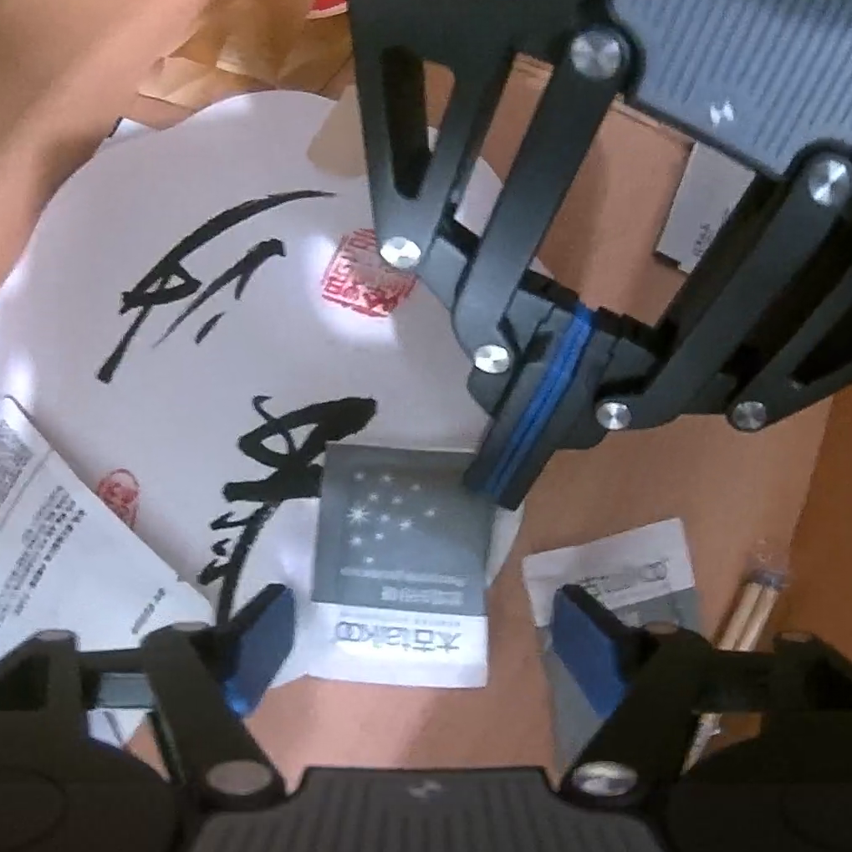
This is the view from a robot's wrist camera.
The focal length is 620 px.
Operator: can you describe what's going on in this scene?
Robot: a tan surface has a white rounded sheet with black brush calligraphy and red stamps on it, along with some grey and white packets and a printed white paper item. black robot grippers with blue pads reach in from the top right and the bottom. there are also a couple of thin wooden-looking sticks on the right.
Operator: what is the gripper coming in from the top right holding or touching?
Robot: the edge of a grey and white packet
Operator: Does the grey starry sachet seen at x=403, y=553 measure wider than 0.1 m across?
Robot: No
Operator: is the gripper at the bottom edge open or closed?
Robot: it's open, with its two blue-padded fingers spread apart.
